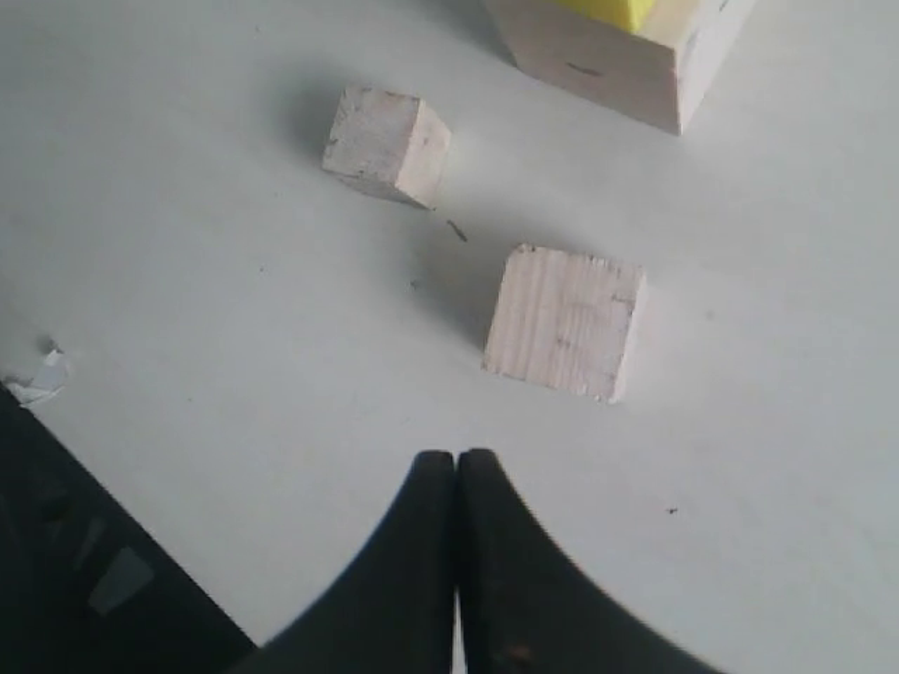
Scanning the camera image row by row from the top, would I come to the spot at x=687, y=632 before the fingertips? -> No.
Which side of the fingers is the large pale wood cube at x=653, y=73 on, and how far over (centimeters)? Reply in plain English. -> Probably 7.4 centimetres to the right.
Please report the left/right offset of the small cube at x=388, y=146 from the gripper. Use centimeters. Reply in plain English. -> That's 2.5 centimetres to the left.
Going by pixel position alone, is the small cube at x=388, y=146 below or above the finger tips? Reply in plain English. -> In the photo, the small cube at x=388, y=146 is above the finger tips.
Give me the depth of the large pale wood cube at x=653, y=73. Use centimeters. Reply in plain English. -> The large pale wood cube at x=653, y=73 sits about 24.7 centimetres away.
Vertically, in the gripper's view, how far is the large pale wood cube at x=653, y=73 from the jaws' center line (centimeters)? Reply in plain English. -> Moving 6.6 centimetres up aligns it.
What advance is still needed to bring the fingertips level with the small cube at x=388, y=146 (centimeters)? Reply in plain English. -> 20.5 centimetres.
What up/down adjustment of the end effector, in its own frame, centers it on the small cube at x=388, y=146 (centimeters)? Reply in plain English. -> Should be 3.5 centimetres up.
